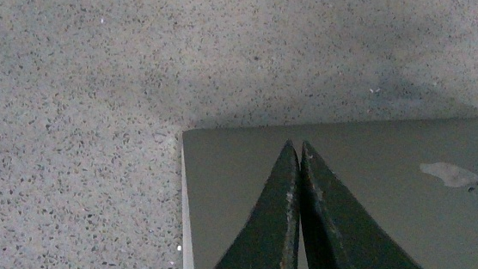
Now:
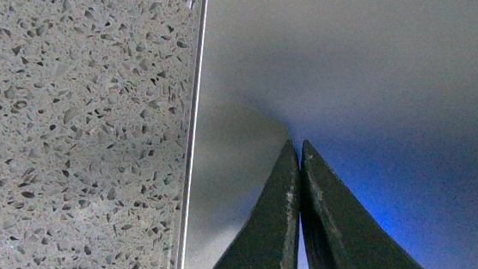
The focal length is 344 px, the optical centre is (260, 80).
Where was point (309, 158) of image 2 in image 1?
on the gripper
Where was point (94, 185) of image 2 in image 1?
out of view
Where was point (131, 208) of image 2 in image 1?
out of view
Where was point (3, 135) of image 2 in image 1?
out of view
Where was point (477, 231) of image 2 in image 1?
out of view
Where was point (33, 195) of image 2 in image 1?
out of view
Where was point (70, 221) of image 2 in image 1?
out of view
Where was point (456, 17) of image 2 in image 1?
hidden
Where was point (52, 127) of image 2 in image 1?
out of view
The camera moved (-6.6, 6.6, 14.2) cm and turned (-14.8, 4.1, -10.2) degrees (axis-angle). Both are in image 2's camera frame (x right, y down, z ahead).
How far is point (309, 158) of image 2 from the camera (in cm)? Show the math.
Same point in image 1: it moves with the camera, so can't triangulate
Depth: about 8.6 cm
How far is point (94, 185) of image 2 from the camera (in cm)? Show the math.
Same point in image 1: out of view, so can't triangulate
Depth: about 10.2 cm
